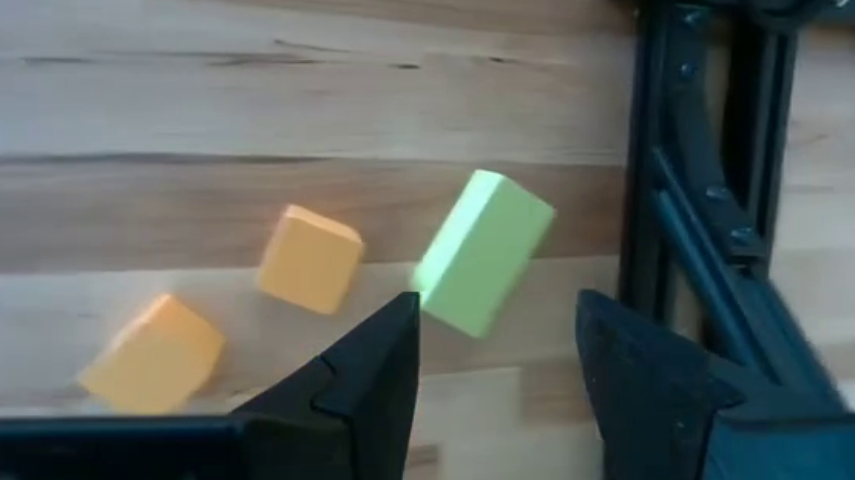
remaining fingertip advance to the orange block at (315,249): 6.9 cm.
fingertip-to-light green block at (494,229) distance: 8.8 cm.
side offset from the jaws to the orange block at (315,249): Left: 6.2 cm.
